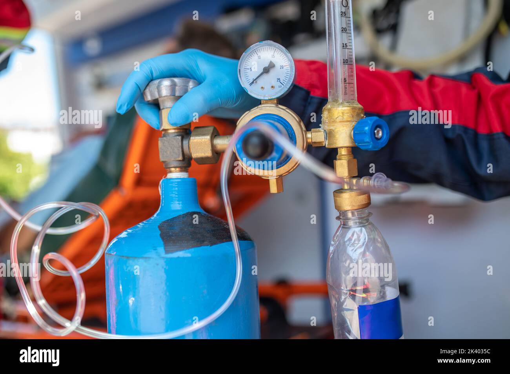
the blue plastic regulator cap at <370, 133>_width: 3 cm
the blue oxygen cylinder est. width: 14 cm
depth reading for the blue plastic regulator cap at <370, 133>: 60 cm
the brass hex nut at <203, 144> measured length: 4 cm
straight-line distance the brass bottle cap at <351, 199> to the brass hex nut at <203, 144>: 15 cm
